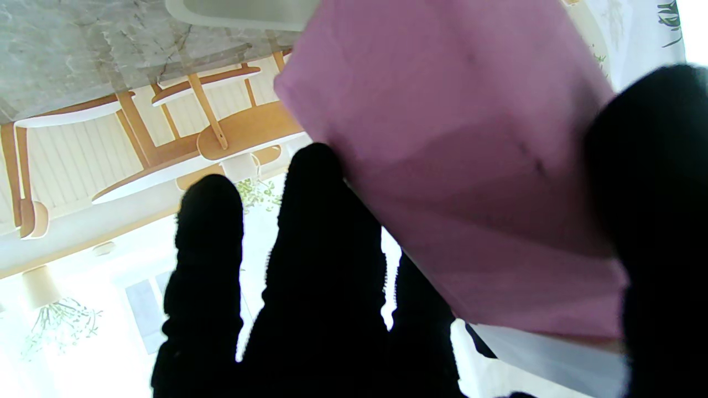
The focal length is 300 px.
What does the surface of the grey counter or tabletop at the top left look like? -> It has a mottled, marble-like pattern in grey tones.
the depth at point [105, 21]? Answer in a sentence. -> The depth is 23.8 cm.
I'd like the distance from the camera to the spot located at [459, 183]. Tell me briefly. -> Roughly 7.8 cm from the viewpoint.
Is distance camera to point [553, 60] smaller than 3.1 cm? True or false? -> false
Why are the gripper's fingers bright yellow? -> They aren't yellow; they're black.
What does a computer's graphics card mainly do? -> It renders images for the display.
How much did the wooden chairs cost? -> Can't tell from the photo.
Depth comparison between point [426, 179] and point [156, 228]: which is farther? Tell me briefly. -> Point [156, 228], I'd say.
